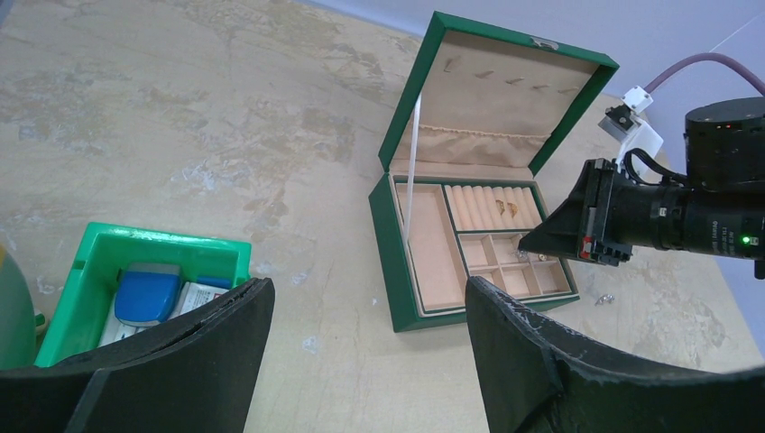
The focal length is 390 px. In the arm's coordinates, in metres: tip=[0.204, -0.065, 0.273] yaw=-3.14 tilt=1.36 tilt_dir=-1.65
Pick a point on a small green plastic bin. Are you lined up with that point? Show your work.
Small green plastic bin: at (115, 245)
Where the gripper would land if lowered vertically: (277, 376)
Error right in the image ~ -0.146 m
Error up in the image ~ 0.080 m
Image right, in the arm's axes = (cos(yaw), sin(yaw)) = (cos(-3.14), sin(-3.14)) = (-1.000, -0.002)
Image up, in the arm's axes = (-sin(yaw), cos(yaw)) = (0.002, -1.000)
Move = error right * image right + error up * image up = -0.146 * (-1.000, -0.002) + 0.080 * (0.002, -1.000) = (0.146, -0.080) m
New position = tip + move = (0.204, -0.065) + (0.146, -0.080) = (0.350, -0.145) m
Length of the move = sqrt(0.146**2 + (-0.080)**2) = 0.166 m
Lined up (within 0.02 m)? 0.166 >= 0.02, so no
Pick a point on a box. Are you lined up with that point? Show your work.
Box: at (502, 87)
Where the gripper would land if lowered vertically: (277, 376)
Error right in the image ~ 0.178 m
Error up in the image ~ 0.280 m
Image right, in the arm's axes = (cos(yaw), sin(yaw)) = (cos(-3.14), sin(-3.14)) = (-1.000, -0.002)
Image up, in the arm's axes = (-sin(yaw), cos(yaw)) = (0.002, -1.000)
Move = error right * image right + error up * image up = 0.178 * (-1.000, -0.002) + 0.280 * (0.002, -1.000) = (-0.177, -0.280) m
New position = tip + move = (0.204, -0.065) + (-0.177, -0.280) = (0.027, -0.345) m
Length of the move = sqrt((-0.177)**2 + (-0.280)**2) = 0.331 m
Lined up (within 0.02 m)? 0.331 >= 0.02, so no
